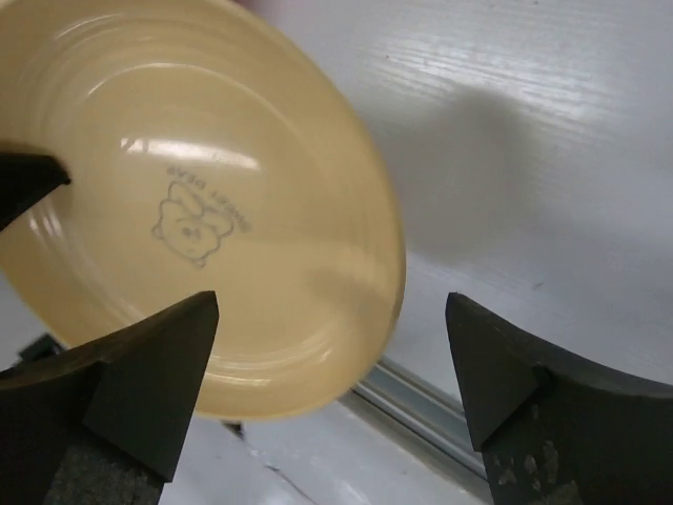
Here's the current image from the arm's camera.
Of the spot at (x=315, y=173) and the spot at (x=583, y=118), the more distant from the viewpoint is the spot at (x=583, y=118).
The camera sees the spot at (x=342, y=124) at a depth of 5.4 in.
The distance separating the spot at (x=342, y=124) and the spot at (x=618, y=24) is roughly 6.7 in.
